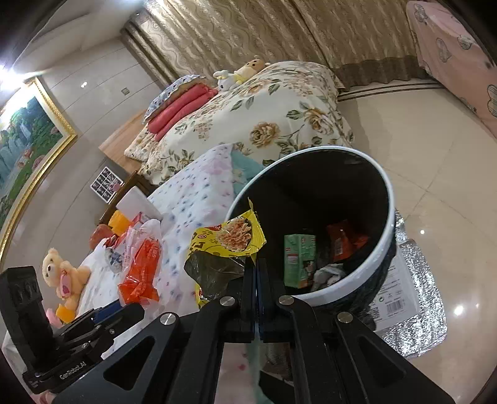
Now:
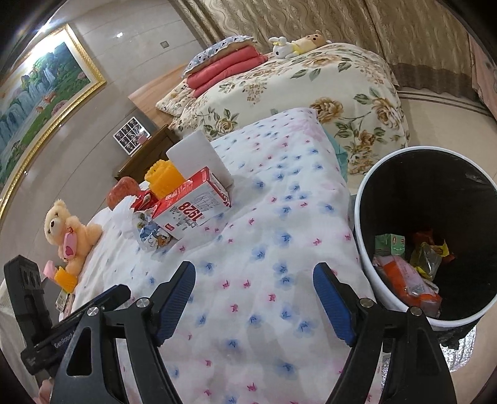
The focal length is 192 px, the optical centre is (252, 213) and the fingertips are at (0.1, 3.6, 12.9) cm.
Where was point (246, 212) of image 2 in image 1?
[164, 237]
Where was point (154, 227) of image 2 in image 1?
[117, 256]
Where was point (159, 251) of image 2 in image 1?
[122, 271]
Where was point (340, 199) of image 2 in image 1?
[213, 217]
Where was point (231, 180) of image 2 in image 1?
[161, 217]
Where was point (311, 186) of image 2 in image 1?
[197, 212]
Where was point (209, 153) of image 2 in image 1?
[141, 202]
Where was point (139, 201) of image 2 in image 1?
[109, 240]
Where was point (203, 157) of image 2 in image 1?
[138, 205]
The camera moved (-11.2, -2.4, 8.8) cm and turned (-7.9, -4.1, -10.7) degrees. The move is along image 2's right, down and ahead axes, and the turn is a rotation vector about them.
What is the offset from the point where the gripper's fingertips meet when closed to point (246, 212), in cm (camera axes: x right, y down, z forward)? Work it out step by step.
In image 1: (164, 237)
Lens distortion: too large to triangulate
Depth: about 19.5 cm
Right of the camera = (x - centre x) * depth / focal length = (246 - 252) * 19.5 / 192 = -0.6 cm
Down from the camera = (y - centre y) * depth / focal length = (212 - 213) * 19.5 / 192 = -0.1 cm
Offset = (right, down, depth) - fingertips = (-0.6, -0.1, 19.5) - (0.1, 3.6, 12.9) = (-0.7, -3.7, 6.6) cm
Between the fingers? no
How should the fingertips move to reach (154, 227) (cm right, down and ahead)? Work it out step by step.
In image 1: (117, 256)
Lens distortion: too large to triangulate
Depth: about 21.2 cm
Right of the camera: about -12.0 cm
Down from the camera: about 1.7 cm
Offset = (right, down, depth) - fingertips = (-12.0, 1.7, 21.2) - (0.1, 3.6, 12.9) = (-12.1, -1.9, 8.3) cm
Between the fingers? no
